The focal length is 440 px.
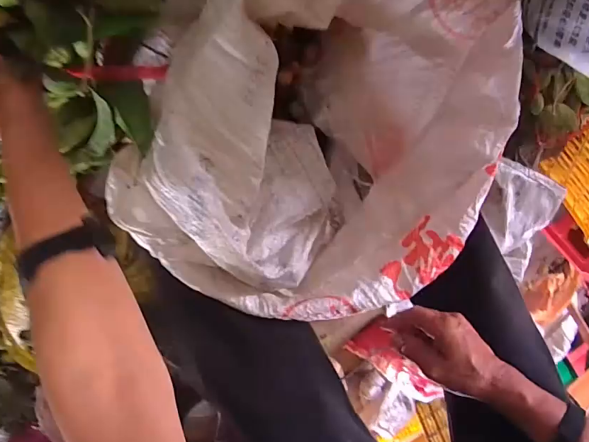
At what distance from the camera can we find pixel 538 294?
2.216 metres

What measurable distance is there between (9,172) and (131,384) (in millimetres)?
186

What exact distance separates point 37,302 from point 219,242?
0.478ft

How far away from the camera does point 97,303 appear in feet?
0.782

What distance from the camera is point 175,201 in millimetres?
328

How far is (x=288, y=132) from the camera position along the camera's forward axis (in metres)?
0.397

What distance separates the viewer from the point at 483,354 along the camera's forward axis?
14.96 inches

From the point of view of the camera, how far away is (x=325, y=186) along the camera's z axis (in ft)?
1.328

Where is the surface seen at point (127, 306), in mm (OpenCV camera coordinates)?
(-103, 54, 255)

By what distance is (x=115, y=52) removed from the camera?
387 mm

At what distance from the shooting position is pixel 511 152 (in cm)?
75.4

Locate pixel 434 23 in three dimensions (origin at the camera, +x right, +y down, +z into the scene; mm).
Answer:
(131, -167, 339)

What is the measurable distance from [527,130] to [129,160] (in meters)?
0.689

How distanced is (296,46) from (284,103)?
68mm

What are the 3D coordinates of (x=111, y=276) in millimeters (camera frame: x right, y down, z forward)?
(-116, 35, 261)

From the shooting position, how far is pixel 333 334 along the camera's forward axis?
4.552 feet
